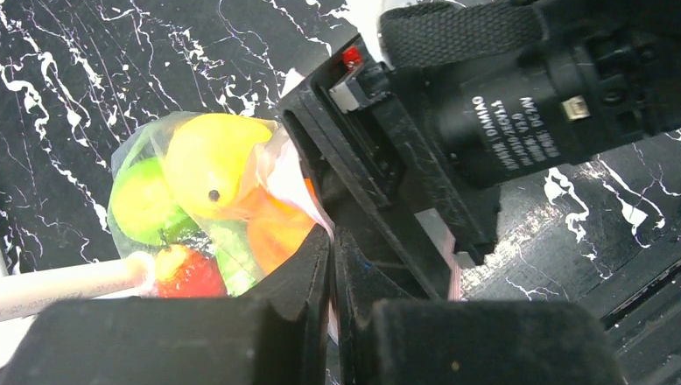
Question: Judging from the image, how far is the spot at pixel (x=237, y=13) from the spot at pixel (x=655, y=361), in mm?
Answer: Roughly 470 millimeters in a straight line.

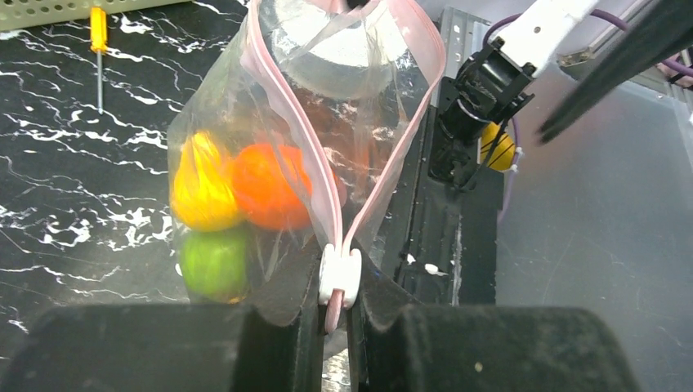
Question: Judging from the image, how far is the spot at pixel (x=518, y=281) from the spot at pixel (x=685, y=175), in mm?
Answer: Roughly 451 millimeters in a straight line.

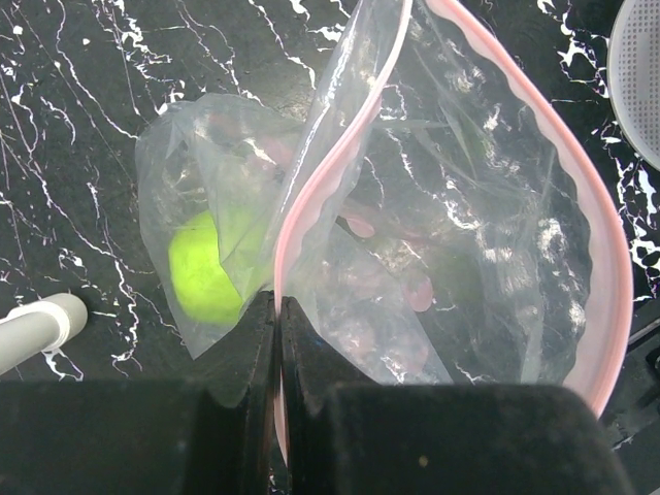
Question: Judging from the image, how far is the spot at pixel (x=246, y=322) from the spot at pixel (x=118, y=226), in mm?
Answer: Roughly 255 millimeters in a straight line.

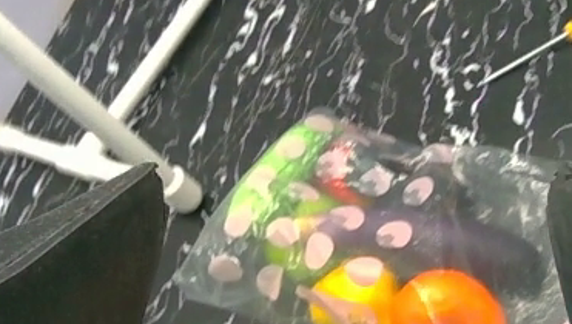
Question: Judging from the image, how far is the spot at pixel (x=53, y=96) from the spot at pixel (x=161, y=298), in mm?
Answer: Roughly 227 millimeters in a straight line.

